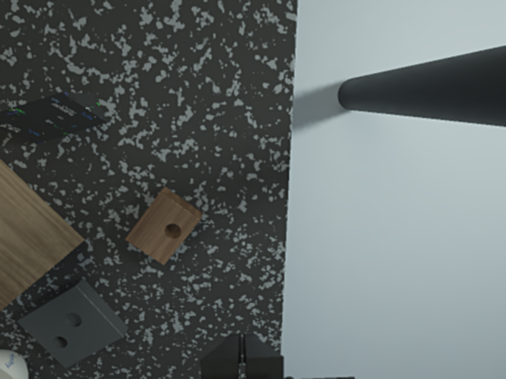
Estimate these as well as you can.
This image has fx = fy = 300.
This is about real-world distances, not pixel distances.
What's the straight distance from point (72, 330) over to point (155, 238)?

155 mm

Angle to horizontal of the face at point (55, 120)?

61 deg

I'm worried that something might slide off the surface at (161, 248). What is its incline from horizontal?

0 deg

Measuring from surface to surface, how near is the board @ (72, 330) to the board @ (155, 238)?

81 mm

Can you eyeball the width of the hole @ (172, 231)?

17 mm

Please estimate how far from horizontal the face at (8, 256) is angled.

90 deg

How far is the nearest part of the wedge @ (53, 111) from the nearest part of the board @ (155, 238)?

80 mm

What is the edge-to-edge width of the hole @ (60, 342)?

16 mm

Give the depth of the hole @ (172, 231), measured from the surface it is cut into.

14 mm

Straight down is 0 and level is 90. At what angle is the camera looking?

17 deg

